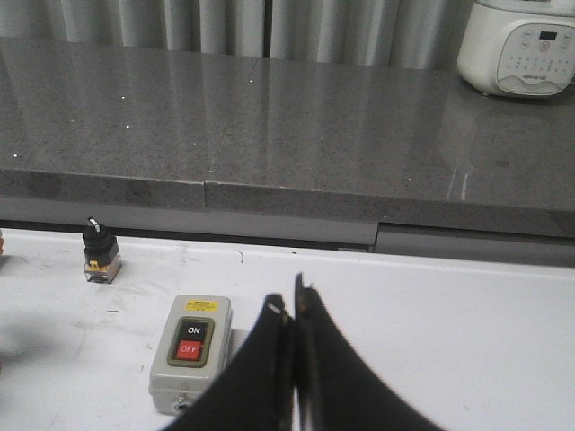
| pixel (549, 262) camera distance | 592 millimetres |
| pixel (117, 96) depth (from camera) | 770 millimetres |
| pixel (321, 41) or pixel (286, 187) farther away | pixel (321, 41) |
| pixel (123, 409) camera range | 384 millimetres |
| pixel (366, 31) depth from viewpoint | 1046 millimetres |
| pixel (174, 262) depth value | 551 millimetres |
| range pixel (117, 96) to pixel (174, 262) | 372 millimetres |
